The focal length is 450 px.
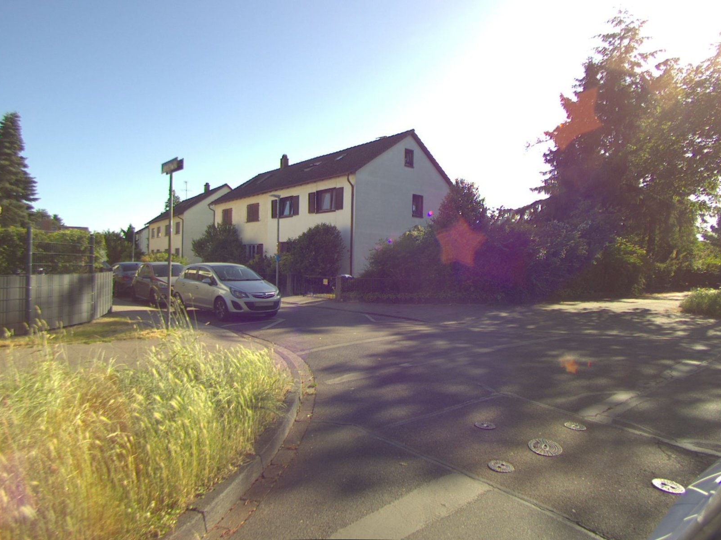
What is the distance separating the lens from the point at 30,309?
25.8ft

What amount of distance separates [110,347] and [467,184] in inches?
558

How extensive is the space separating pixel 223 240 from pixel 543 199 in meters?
20.9

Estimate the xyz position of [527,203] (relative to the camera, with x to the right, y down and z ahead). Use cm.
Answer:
(1051, -406, 2852)

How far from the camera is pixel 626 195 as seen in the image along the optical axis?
87.0ft

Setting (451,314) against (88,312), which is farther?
(451,314)

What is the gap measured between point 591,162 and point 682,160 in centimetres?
703

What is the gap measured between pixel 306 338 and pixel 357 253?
1503 cm

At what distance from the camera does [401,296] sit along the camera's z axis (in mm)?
16725

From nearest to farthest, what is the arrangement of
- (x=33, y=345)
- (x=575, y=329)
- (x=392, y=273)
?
(x=33, y=345) < (x=575, y=329) < (x=392, y=273)

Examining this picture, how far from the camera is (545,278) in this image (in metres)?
18.7

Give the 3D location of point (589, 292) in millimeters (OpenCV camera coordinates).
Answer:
(10810, 999, 21580)

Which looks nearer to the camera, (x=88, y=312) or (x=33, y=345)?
(x=33, y=345)

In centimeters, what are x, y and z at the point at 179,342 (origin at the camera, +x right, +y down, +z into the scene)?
(-312, 121, 761)

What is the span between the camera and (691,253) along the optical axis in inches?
1404

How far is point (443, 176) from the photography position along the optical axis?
28351 mm

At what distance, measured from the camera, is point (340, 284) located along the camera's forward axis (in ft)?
59.7

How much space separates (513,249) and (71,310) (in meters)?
14.3

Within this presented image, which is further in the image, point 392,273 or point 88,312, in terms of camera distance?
point 392,273

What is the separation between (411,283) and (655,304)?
953 centimetres

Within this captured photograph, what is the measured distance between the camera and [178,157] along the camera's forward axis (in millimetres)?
8315

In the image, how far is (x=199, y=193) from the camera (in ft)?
181

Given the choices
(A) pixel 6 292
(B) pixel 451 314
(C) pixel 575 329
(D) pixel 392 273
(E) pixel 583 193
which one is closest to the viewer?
(A) pixel 6 292
